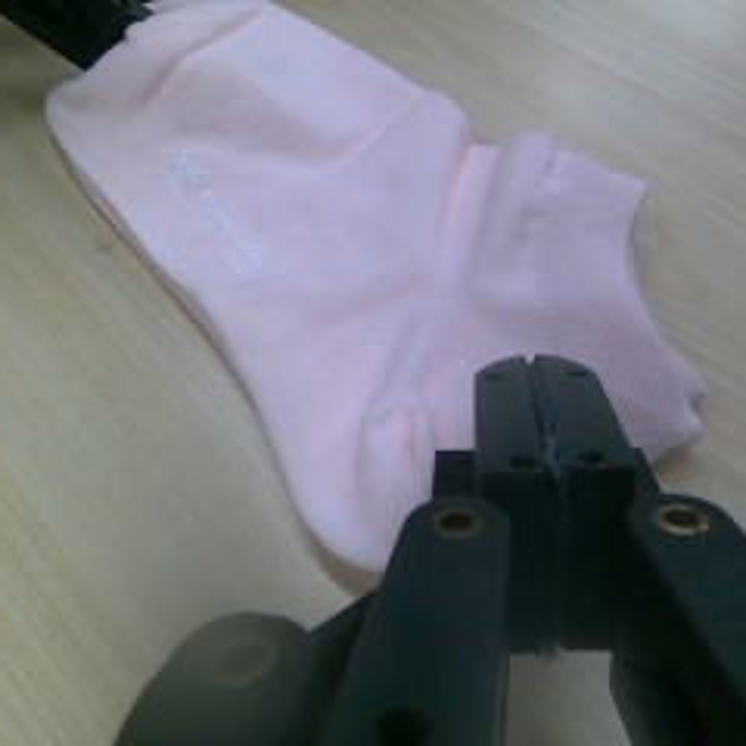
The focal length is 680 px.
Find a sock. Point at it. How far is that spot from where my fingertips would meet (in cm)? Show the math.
Where the fingertips would meet: pixel (524, 411), depth ≈ 11.2 cm
Sock: pixel (383, 256), depth ≈ 13.6 cm
Ahead = object depth - fingertip depth = 13.6 - 11.2 = 2.4 cm
Right of the fingertips ≈ -2.6 cm
Down from the fingertips ≈ -3.0 cm
Straight-line distance = √(ahead² + right² + down²) = √(2.4² + (-2.6)² + (-3.0)²) = 4.6 cm
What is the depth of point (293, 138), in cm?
16.2
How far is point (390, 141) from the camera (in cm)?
15.9
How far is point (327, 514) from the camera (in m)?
0.105
